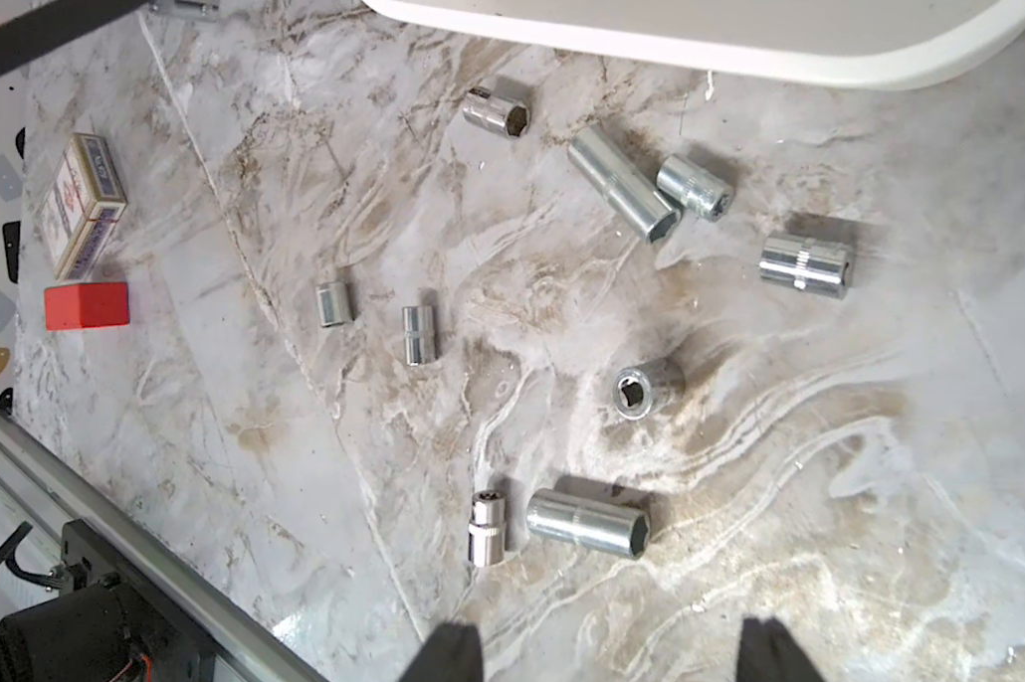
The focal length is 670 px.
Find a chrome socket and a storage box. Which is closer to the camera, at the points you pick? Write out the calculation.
Chrome socket: at (602, 160), depth ≈ 24.5 cm
Storage box: at (85, 201), depth ≈ 46.1 cm
Comparison: 24.5 < 46.1
Closer to the camera: chrome socket
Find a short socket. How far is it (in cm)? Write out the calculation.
Pixel: (702, 193)
Edge pixels: (660, 168), (726, 208)
Size in the image = √((726 − 660)² + (208 − 168)²) = 77 px
True size ≈ 2.7 cm
Distance from the camera = focal length × true size / size in the image = 670 × 2.7 / 77 = 23.5 cm
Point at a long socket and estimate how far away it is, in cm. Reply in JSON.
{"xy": [562, 516], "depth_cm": 25.7}
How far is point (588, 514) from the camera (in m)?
0.253
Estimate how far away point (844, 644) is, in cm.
21.7
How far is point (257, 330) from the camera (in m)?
0.387
